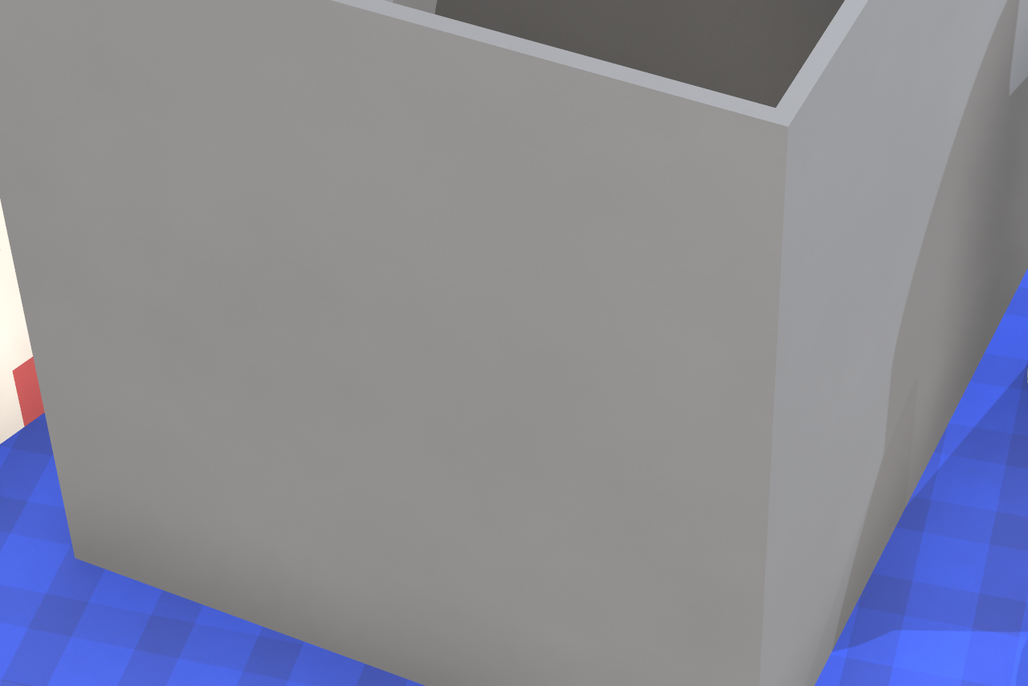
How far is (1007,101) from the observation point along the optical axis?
2.415 feet

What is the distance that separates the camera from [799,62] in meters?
0.65

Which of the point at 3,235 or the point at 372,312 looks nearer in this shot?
the point at 372,312

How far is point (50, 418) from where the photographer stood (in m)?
0.72

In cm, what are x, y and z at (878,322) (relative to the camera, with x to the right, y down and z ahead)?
(8.7, -0.5, 67.0)

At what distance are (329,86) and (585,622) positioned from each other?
6.27 inches

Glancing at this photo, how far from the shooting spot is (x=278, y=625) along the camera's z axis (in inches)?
29.18

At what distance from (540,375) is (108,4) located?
0.13 m

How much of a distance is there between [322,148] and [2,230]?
0.17 meters

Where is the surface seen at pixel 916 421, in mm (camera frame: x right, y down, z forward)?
(108, 21, 748)

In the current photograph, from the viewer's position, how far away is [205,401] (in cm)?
69.0

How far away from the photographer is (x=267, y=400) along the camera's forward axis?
0.68 metres

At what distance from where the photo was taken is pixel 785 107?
0.55 meters

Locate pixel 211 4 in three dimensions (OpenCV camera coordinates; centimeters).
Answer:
(-6.5, -7.2, 59.6)

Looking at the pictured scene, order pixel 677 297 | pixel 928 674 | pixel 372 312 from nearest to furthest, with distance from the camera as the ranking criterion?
1. pixel 677 297
2. pixel 372 312
3. pixel 928 674

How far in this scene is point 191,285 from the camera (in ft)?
2.17

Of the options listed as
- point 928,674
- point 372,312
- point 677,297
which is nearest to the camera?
point 677,297

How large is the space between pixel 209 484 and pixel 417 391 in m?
0.09

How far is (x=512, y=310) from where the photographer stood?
617mm

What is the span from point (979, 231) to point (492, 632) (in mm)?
174

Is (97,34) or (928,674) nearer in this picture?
(97,34)
